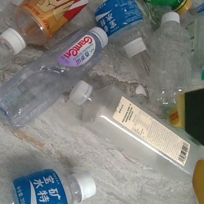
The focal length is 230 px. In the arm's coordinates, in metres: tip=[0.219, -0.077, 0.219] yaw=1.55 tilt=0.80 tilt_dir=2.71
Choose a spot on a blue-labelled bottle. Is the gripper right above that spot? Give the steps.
Blue-labelled bottle: pixel (43, 201)
Going straight down, the gripper lands at: (13, 159)
Offset right in the picture ~ 0.024 m
Offset up in the picture ~ -0.040 m
Picture right, in the arm's axes = (cos(yaw), sin(yaw)) = (cos(1.55), sin(1.55)) = (0.021, 1.000)
Picture up, in the arm's axes = (-sin(yaw), cos(yaw)) = (-1.000, 0.021)
Move = offset right * picture right + offset up * picture up = 0.024 * (0.021, 1.000) + (-0.040) * (-1.000, 0.021) = (0.041, 0.023) m
Target = tip + move = (0.219, -0.077) + (0.041, 0.023) = (0.260, -0.054) m
Length of the move = sqrt(0.041**2 + 0.023**2) = 0.047 m
Lined up (within 0.02 m)? 0.047 >= 0.02, so no
